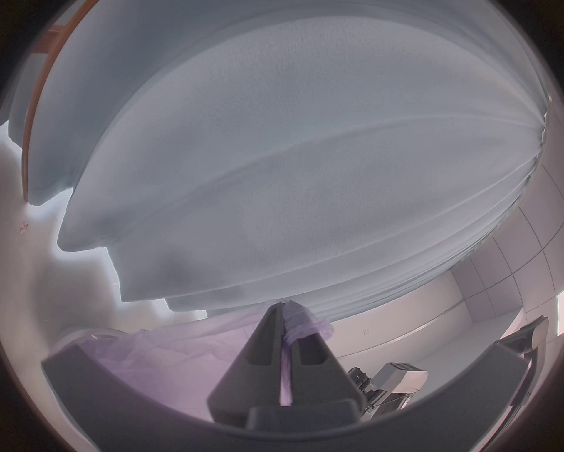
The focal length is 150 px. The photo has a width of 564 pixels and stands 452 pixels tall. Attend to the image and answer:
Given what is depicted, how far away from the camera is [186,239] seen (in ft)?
0.710

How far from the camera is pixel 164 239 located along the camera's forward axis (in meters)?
0.224

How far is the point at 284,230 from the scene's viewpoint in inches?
7.66

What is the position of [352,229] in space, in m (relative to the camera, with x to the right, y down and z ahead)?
(0.088, 0.004, 0.183)

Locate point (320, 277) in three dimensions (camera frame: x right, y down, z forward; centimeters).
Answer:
(8.4, 11.4, 32.1)

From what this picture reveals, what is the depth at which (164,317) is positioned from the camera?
0.383 metres

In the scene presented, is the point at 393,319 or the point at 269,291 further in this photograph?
the point at 393,319

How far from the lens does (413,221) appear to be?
168 mm

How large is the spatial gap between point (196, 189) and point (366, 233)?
24.6 centimetres

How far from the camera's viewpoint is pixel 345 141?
17.6cm

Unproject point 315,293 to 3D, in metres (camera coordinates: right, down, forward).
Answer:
(0.109, 0.220, 0.468)

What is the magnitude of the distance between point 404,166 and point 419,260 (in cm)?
44.2

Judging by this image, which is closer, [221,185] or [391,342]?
[221,185]

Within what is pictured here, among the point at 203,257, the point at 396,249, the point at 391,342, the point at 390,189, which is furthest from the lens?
the point at 391,342

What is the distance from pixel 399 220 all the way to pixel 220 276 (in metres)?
0.263

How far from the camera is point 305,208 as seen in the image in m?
0.189

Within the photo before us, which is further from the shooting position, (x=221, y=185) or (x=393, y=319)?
(x=393, y=319)

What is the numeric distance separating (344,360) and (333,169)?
8.304ft

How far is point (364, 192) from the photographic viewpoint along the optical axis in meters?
0.178

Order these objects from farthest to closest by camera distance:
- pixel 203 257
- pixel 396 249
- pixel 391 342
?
pixel 391 342
pixel 396 249
pixel 203 257

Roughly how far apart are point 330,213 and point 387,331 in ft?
8.126

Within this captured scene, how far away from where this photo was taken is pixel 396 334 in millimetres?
1525

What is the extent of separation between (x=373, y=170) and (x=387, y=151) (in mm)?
38
